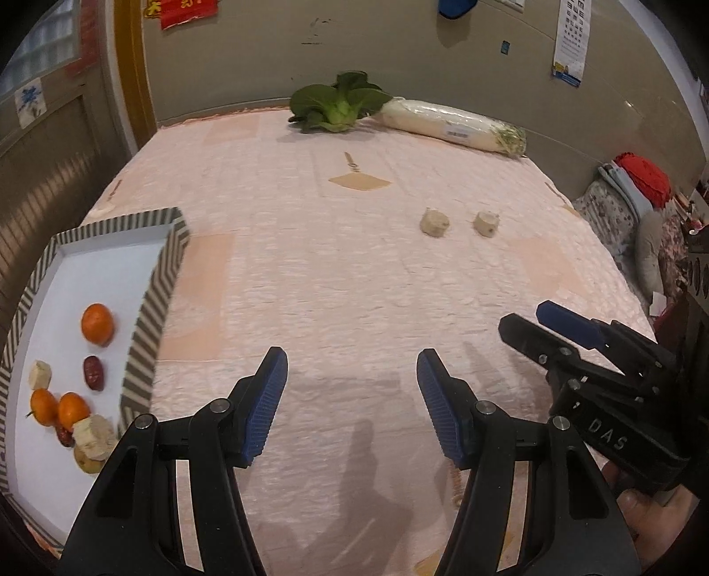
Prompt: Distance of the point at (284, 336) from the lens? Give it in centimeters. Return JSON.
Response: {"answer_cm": 19.0}

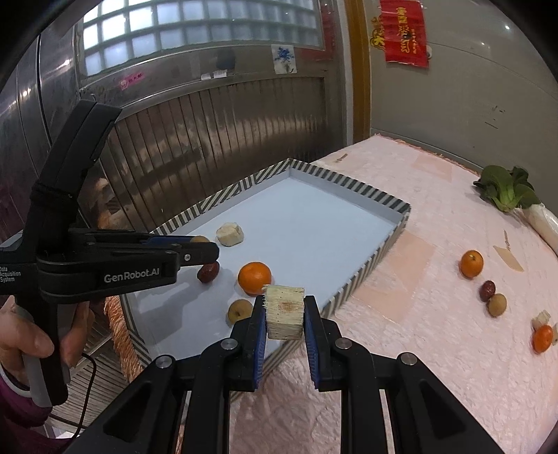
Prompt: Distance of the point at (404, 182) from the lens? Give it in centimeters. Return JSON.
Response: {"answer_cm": 34.9}

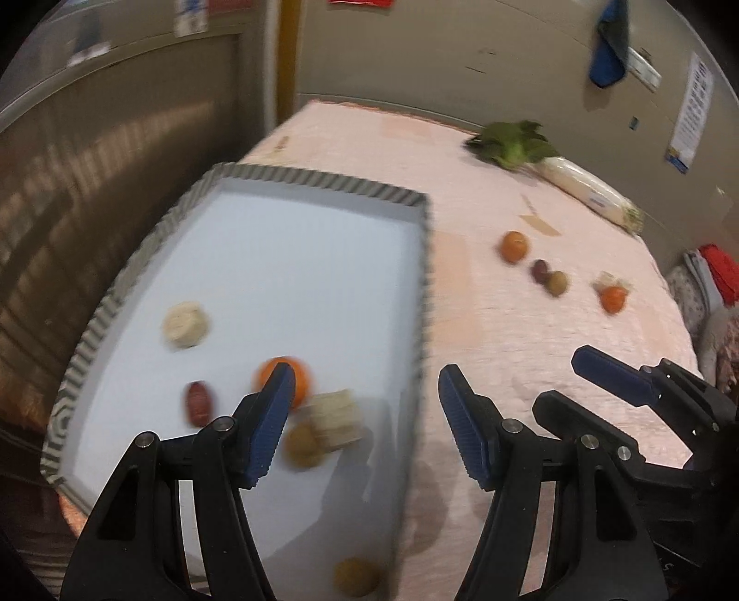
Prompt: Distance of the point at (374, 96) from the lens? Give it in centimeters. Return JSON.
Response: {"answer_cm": 62.8}

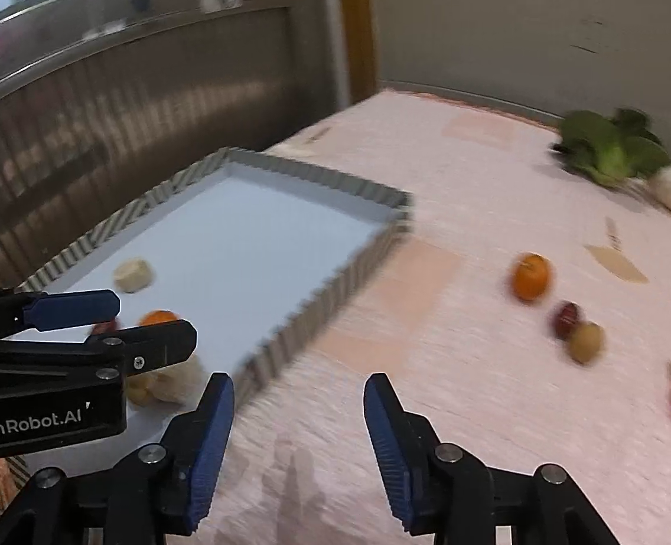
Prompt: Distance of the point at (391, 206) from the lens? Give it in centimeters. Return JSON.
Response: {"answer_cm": 29.0}

